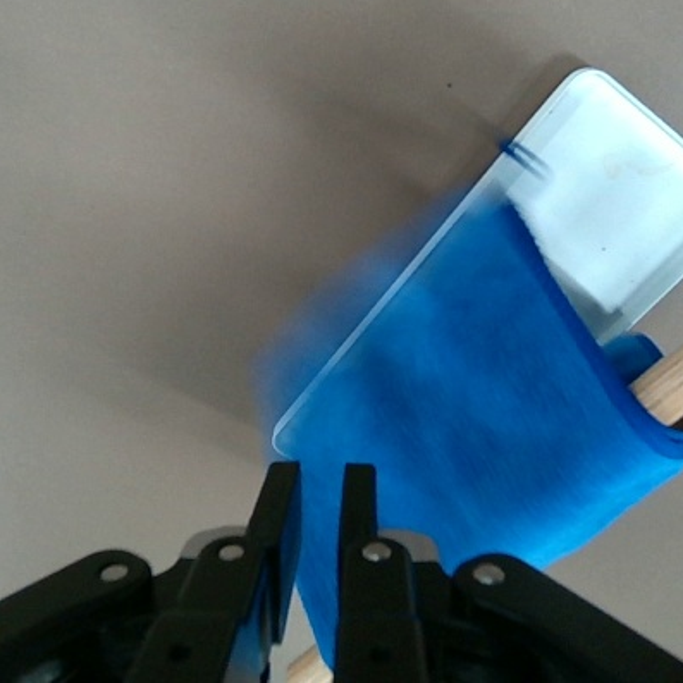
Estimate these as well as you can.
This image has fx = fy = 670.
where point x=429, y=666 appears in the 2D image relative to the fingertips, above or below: Below
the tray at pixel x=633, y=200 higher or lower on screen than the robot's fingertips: Higher
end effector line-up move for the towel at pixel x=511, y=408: 61 millimeters right, 13 millimeters up
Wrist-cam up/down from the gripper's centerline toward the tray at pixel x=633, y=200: Up
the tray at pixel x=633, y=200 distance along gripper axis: 143 millimeters
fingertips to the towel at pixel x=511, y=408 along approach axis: 60 millimeters
